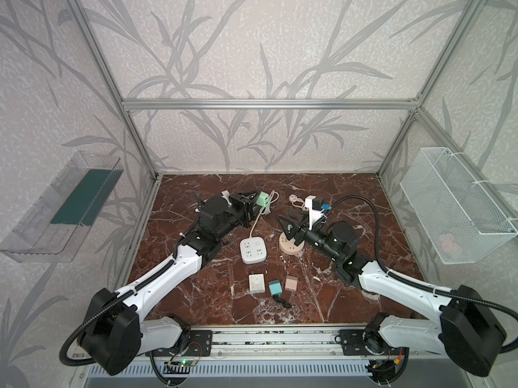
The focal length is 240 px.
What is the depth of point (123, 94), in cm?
94.1
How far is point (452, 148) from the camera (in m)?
0.802
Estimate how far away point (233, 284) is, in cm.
87.9
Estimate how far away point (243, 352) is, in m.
0.741
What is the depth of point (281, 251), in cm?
95.9
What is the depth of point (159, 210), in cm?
109.7
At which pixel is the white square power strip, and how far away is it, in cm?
(253, 249), 93.5 cm
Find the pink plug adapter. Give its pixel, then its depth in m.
(291, 283), 0.857 m
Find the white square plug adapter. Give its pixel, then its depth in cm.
(256, 282), 85.3 cm
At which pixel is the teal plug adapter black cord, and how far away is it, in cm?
(275, 286), 85.4 cm
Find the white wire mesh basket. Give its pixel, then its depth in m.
(469, 232), 0.622 m
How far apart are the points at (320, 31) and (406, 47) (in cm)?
31.3
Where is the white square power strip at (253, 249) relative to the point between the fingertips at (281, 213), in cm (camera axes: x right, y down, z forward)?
-9.1, 15.9, 19.2
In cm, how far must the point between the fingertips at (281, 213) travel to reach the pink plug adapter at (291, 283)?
29.1
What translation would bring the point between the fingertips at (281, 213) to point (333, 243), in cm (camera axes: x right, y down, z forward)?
11.7, 6.7, -13.8
